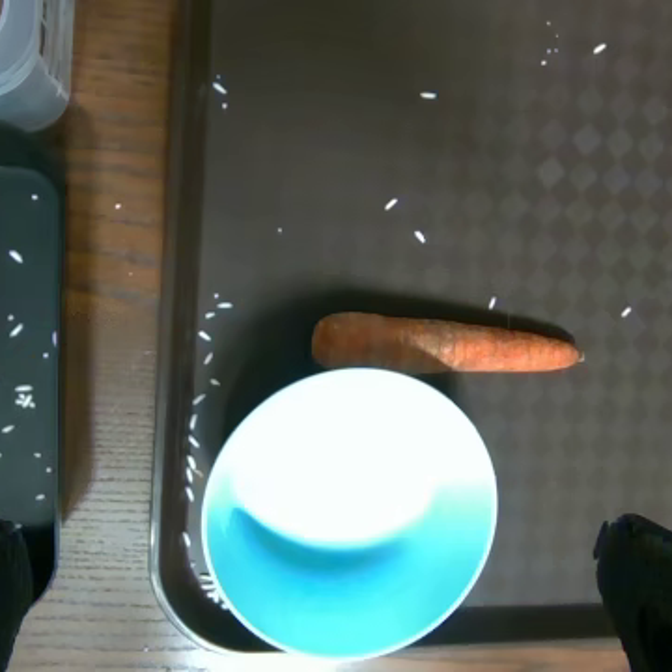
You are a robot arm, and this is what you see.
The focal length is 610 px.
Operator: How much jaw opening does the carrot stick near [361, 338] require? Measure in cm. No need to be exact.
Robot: 2 cm
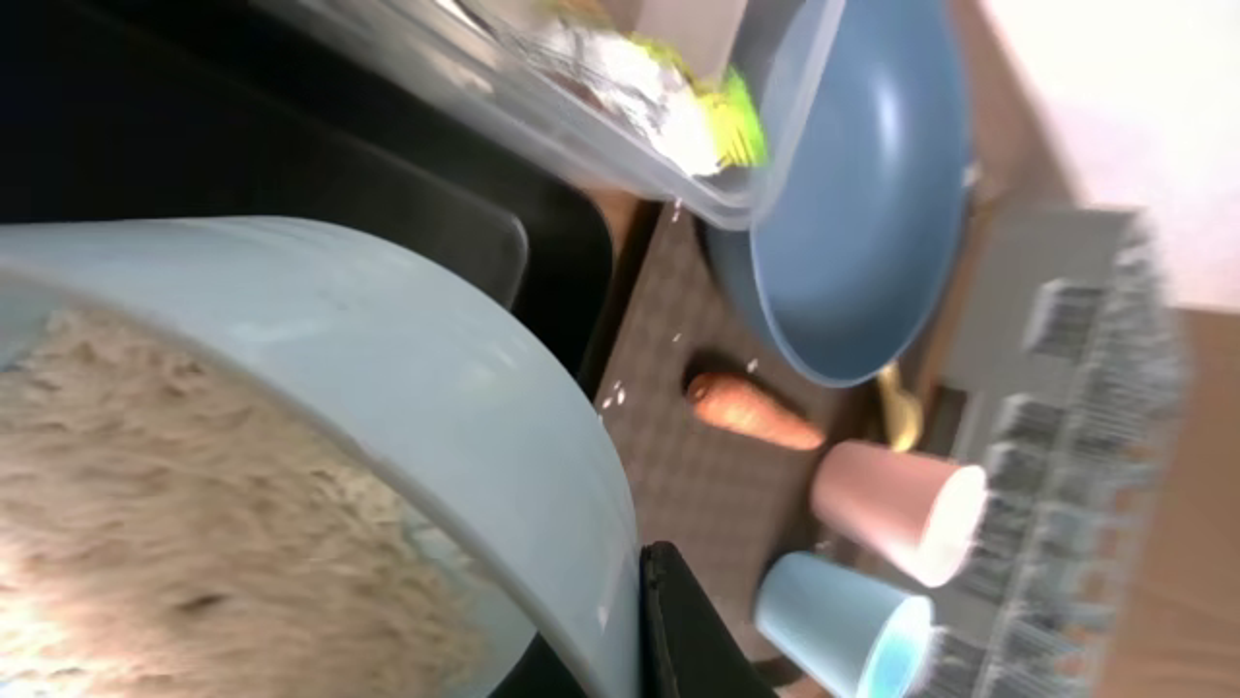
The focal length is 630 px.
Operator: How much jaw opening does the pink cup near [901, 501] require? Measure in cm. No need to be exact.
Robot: 6 cm
